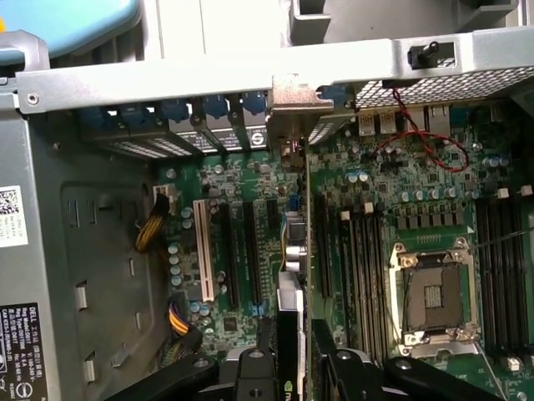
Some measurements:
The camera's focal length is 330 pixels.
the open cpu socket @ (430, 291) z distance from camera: 29.0 cm
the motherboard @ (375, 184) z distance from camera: 28.8 cm
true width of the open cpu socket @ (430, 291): 7.7 cm
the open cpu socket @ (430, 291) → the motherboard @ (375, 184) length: 10.8 cm
